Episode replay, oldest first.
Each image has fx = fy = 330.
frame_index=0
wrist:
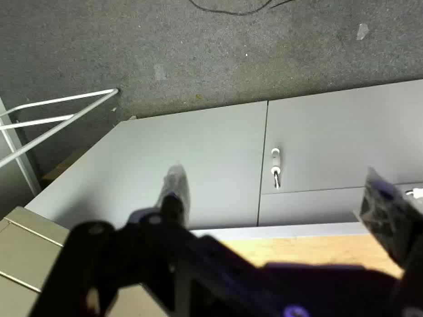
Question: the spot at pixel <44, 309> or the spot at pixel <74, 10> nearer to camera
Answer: The spot at pixel <44, 309>.

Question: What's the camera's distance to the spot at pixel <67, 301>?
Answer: 0.08 m.

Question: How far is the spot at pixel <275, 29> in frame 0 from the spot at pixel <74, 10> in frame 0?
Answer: 0.74 m.

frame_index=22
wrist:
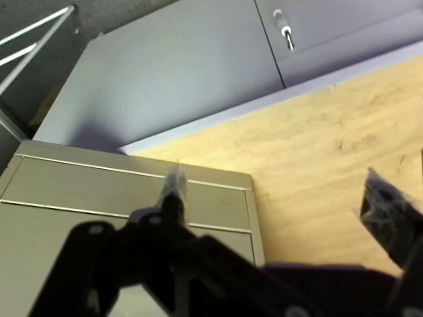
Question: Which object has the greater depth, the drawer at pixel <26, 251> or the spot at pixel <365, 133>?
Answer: The spot at pixel <365, 133>.

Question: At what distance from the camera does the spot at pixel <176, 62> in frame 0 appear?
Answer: 1.23 m.

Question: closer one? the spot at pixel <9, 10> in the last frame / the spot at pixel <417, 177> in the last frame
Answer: The spot at pixel <417, 177> in the last frame.

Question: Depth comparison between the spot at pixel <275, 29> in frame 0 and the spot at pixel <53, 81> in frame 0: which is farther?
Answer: The spot at pixel <53, 81> in frame 0.

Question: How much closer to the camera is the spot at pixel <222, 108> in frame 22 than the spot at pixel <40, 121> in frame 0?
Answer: 0.79 m.

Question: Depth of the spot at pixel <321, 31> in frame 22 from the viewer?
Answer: 0.62 m.

